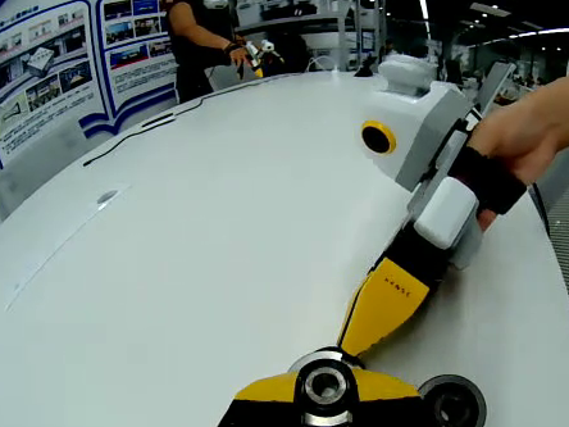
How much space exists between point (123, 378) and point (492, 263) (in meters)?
0.30

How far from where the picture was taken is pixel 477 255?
183mm

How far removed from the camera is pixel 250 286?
7.62 inches

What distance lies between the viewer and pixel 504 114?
12.5cm

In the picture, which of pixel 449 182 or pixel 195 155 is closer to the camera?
pixel 449 182

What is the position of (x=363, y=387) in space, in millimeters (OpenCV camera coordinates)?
(28, 64, 82)

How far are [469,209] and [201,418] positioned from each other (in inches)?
7.07

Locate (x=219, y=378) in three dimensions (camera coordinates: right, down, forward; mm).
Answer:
(-41, 95, 135)

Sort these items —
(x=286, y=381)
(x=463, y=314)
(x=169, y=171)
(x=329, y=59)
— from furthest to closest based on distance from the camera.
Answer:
(x=329, y=59), (x=169, y=171), (x=463, y=314), (x=286, y=381)

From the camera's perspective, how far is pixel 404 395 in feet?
0.23

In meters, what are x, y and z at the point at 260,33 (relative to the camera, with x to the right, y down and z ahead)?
(-0.334, -2.051, 2.596)

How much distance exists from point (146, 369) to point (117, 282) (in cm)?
10.5

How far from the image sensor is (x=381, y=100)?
0.16 metres

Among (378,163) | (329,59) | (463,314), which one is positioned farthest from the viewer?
(329,59)

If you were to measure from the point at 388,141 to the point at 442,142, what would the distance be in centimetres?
3.7

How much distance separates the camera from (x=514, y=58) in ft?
11.76

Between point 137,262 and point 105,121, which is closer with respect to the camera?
point 137,262

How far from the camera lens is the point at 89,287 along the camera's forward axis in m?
0.21

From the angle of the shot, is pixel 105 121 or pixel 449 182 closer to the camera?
pixel 449 182

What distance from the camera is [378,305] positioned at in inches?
4.60

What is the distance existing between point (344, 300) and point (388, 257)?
2.47 inches

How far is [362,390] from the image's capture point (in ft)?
0.26

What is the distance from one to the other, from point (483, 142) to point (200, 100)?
1160 millimetres
